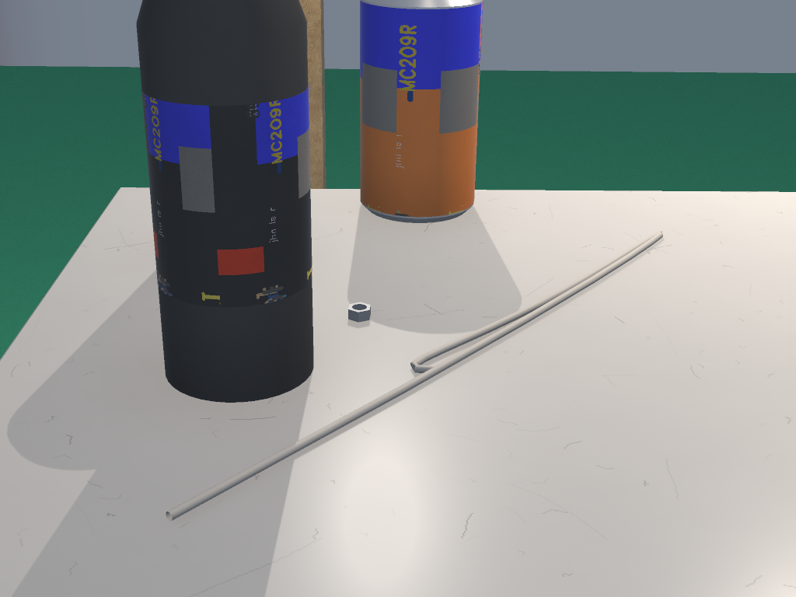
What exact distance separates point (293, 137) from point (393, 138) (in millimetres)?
200

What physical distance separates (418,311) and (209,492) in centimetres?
16.7

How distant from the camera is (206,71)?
36.1cm

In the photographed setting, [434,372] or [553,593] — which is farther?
[434,372]

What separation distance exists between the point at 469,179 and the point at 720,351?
0.196m

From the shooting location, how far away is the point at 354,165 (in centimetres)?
343.6

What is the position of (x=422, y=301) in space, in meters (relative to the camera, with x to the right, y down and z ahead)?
(0.011, 0.002, 0.501)

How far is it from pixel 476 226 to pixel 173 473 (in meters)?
0.277

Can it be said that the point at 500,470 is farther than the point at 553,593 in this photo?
Yes

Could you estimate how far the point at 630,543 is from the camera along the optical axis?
334 millimetres

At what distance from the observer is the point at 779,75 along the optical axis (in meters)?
4.784

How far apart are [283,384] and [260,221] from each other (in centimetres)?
6.9

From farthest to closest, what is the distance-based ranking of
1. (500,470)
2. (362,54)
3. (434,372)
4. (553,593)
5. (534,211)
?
(534,211), (362,54), (434,372), (500,470), (553,593)

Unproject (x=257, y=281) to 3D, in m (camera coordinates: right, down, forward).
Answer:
(-0.051, -0.006, 0.394)

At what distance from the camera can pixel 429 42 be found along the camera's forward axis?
0.556 meters

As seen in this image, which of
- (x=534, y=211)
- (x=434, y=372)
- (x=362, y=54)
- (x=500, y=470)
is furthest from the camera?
(x=534, y=211)

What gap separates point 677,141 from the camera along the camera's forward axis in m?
3.753

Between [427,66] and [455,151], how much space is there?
5.1 cm

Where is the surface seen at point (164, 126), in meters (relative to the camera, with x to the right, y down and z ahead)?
(-0.081, -0.060, 0.375)

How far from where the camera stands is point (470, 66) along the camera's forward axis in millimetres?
574

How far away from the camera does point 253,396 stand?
412 mm

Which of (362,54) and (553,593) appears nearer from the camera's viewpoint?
(553,593)

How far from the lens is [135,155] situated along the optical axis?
138.07 inches
